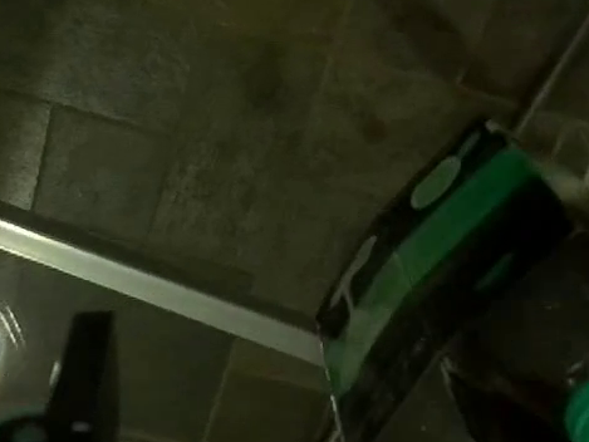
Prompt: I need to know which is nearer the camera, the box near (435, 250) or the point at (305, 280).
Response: The box near (435, 250).

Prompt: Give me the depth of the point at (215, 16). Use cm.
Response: 110 centimetres.

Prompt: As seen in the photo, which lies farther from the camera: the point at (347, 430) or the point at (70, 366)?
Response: The point at (347, 430).

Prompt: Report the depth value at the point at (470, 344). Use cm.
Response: 28 centimetres.

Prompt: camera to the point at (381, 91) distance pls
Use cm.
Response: 114 centimetres.

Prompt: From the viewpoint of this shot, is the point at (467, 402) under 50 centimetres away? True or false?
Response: True.

